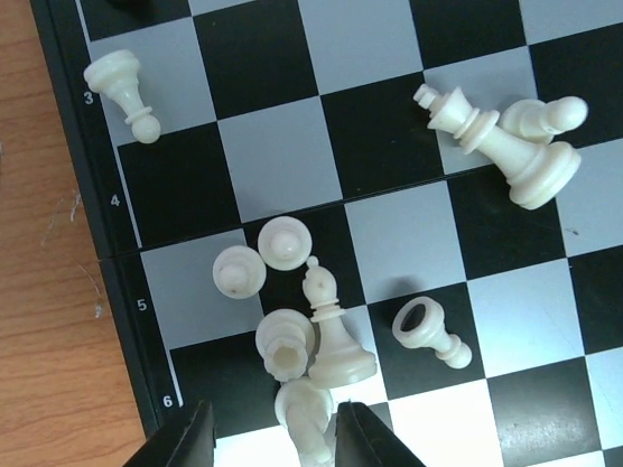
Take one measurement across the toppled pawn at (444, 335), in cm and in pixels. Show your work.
Actual size ≈ 2.4 cm
Opposite edges: (397, 312), (470, 348)
Apparent size = sqrt((470 - 397)^2 + (348 - 312)^2) = 81 px
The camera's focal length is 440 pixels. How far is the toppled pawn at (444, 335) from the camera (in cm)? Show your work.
Distance = focal length * actual size / apparent size = 440 * 2.4 / 81 = 13.0 cm
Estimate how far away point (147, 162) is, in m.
0.13
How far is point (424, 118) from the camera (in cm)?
13.0
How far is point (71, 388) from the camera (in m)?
0.15
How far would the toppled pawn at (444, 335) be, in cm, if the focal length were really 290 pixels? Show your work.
Distance = focal length * actual size / apparent size = 290 * 2.4 / 81 = 8.6 cm
